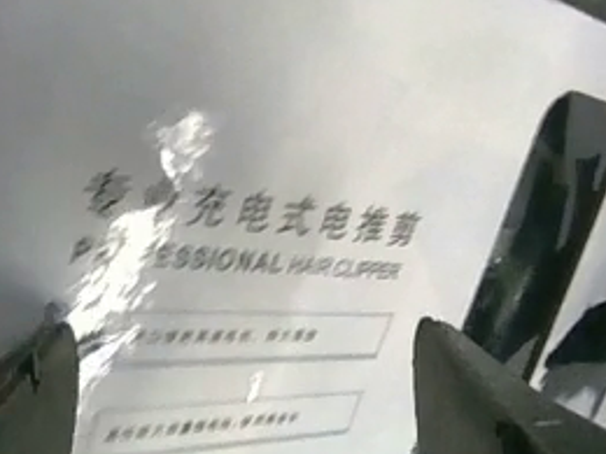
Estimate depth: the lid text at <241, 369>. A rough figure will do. approx. 7 inches
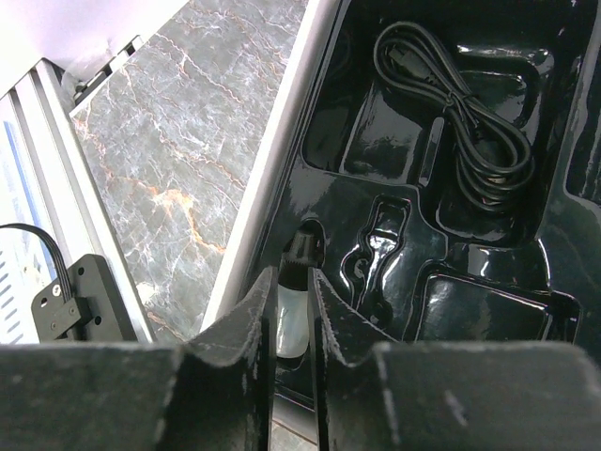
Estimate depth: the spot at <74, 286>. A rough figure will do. approx. 10 inches
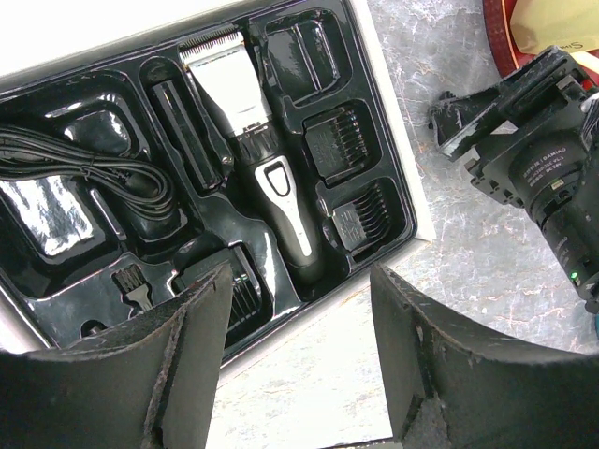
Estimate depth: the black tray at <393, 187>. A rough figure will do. approx. 11 inches
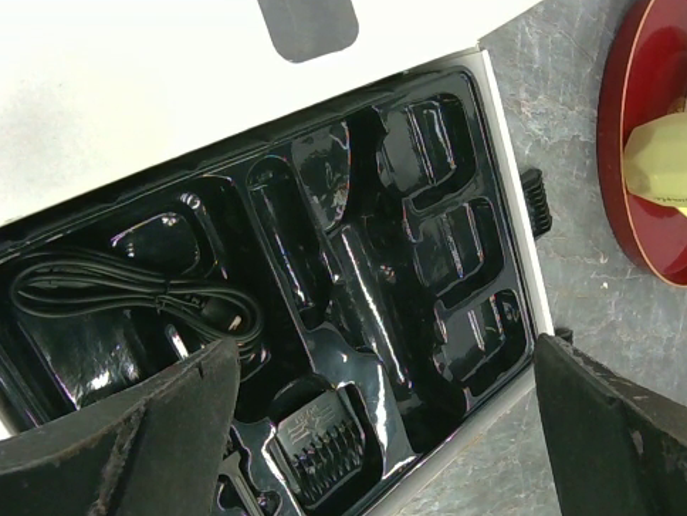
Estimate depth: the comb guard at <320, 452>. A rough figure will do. approx. 11 inches
